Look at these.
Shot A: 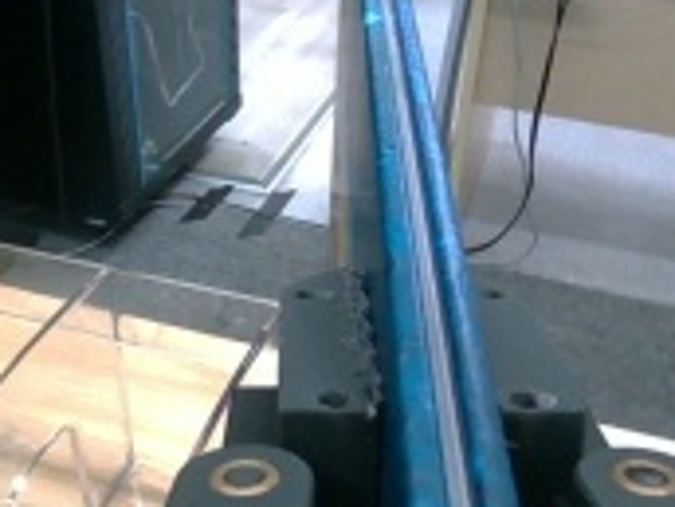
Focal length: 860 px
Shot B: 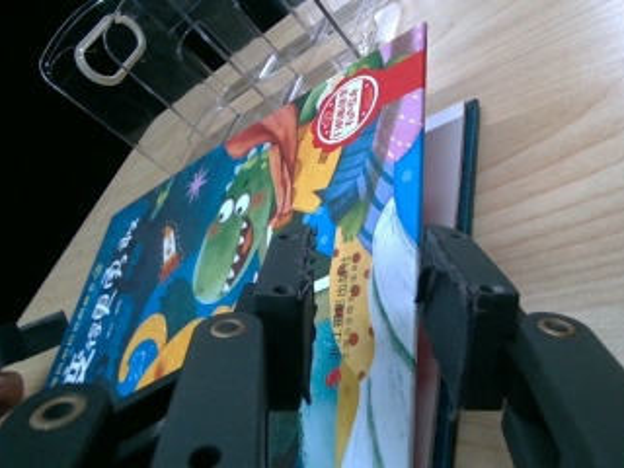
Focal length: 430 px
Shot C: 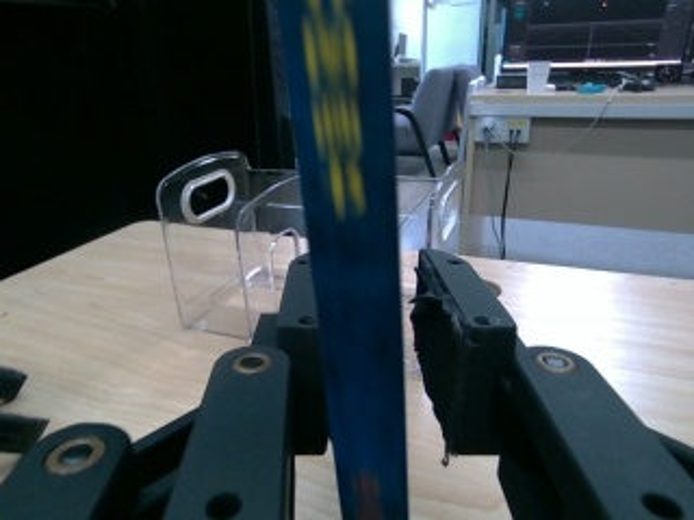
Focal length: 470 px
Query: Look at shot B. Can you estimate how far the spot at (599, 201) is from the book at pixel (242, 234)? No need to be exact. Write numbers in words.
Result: Thirteen centimetres.
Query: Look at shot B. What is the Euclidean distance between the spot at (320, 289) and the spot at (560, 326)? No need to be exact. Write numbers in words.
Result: Seven centimetres.
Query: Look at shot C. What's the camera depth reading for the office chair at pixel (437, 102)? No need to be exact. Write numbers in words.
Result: Three hundred forty-four centimetres.
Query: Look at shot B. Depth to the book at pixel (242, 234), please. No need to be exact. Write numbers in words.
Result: Nineteen centimetres.
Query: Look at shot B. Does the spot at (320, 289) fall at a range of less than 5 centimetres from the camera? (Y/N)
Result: N.
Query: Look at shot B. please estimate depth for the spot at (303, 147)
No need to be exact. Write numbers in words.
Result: Nineteen centimetres.
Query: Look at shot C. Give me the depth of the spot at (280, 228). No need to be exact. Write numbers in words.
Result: Forty-six centimetres.
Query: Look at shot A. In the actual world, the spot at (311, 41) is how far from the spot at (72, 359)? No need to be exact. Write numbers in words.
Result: Two hundred forty-four centimetres.
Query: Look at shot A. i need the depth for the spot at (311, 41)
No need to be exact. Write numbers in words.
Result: Two hundred seventy centimetres.
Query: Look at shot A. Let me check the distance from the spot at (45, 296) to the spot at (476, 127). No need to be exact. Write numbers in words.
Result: One hundred thirty-nine centimetres.
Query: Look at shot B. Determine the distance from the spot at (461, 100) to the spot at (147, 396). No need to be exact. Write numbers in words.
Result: Eighteen centimetres.
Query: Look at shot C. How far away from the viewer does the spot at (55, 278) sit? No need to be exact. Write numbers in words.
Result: Fifty-eight centimetres.
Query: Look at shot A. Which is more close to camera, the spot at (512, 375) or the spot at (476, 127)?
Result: The spot at (512, 375).
